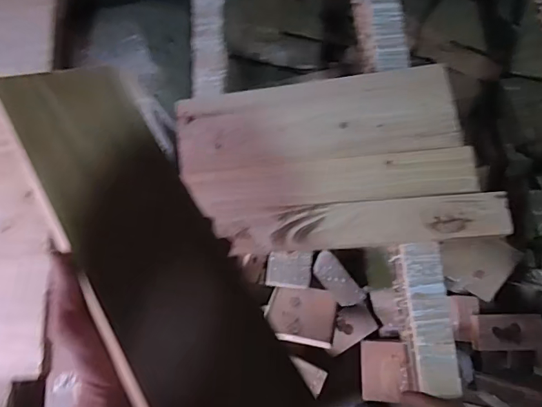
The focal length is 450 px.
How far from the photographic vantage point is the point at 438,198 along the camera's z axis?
63.7cm

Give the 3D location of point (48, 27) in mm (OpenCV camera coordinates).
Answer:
(-373, -295, 755)

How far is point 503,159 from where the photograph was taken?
50.76 inches

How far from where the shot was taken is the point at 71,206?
15.34 inches

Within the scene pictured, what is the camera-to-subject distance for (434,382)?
613 millimetres

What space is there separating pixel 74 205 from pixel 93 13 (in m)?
1.124

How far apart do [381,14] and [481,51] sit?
504 mm

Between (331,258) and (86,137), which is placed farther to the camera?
(331,258)

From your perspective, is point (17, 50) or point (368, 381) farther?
point (368, 381)

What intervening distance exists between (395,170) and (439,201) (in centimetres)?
7.6

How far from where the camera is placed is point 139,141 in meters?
0.452

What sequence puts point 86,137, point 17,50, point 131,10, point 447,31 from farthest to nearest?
point 131,10, point 447,31, point 17,50, point 86,137

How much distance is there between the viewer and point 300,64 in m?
1.316

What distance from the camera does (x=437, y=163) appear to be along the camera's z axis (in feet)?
2.116

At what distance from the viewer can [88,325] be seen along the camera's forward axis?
36.3 cm

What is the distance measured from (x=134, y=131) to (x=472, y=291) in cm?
99.7

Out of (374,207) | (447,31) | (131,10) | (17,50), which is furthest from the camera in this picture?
(131,10)

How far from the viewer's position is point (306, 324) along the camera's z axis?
4.052ft

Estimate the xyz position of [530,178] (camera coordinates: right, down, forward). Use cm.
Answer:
(71.7, -6.9, 122.8)

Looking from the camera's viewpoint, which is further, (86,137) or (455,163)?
(455,163)

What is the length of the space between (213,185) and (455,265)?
28.80 inches

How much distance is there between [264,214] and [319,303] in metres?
0.649

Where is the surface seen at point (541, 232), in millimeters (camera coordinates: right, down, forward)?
(760, 81, 1248)
